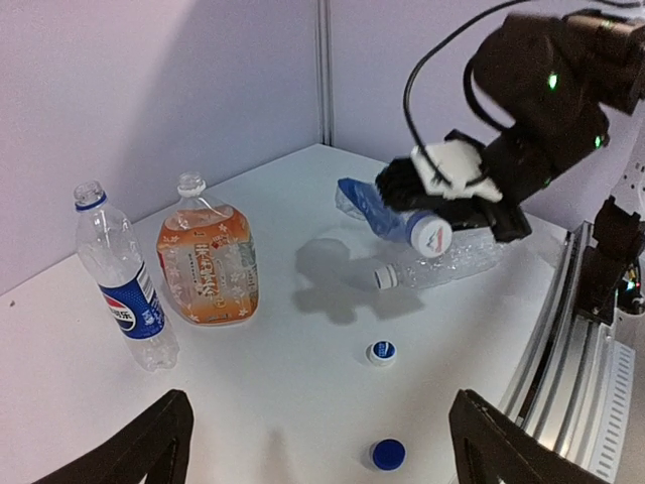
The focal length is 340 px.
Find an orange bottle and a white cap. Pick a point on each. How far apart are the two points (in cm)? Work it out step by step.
Orange bottle: at (205, 244), depth ≈ 36.5 cm
White cap: at (430, 236), depth ≈ 25.2 cm
Difference in the image plane ≈ 21.2 cm
Depth difference = 36.5 - 25.2 = 11.3 cm
Straight-line distance = sqrt(difference in the image plane^2 + depth difference^2) = sqrt(21.2^2 + 11.3^2) = 24.0 cm
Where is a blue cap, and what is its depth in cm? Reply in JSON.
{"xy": [388, 454], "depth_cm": 27.3}
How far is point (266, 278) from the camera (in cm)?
49.8
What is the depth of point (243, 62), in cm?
69.5
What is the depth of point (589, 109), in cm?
17.7
